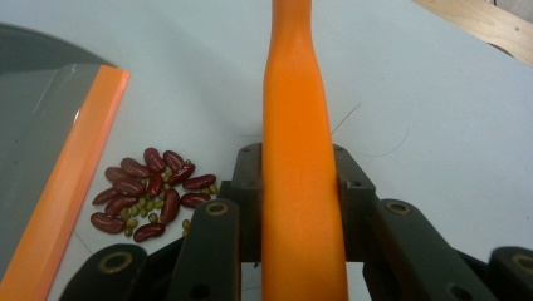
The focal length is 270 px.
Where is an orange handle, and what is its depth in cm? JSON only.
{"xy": [304, 260], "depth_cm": 7.1}
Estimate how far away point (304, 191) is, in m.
0.081
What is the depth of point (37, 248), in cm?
12.4
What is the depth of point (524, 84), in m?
0.204
